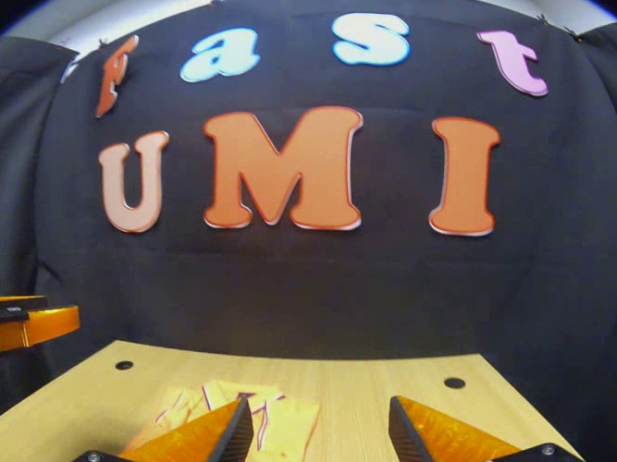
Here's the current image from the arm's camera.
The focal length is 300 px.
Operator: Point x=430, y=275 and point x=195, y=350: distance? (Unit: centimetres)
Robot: About 65 centimetres apart.
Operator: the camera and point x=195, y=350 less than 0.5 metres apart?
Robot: Nope
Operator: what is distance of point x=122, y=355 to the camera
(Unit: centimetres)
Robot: 62 centimetres or so.
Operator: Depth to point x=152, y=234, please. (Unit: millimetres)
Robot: I'd say 683 millimetres.
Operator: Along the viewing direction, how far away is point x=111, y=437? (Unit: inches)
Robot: The camera is 12 inches from point x=111, y=437.
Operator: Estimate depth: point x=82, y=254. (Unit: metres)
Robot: Its depth is about 0.66 metres.
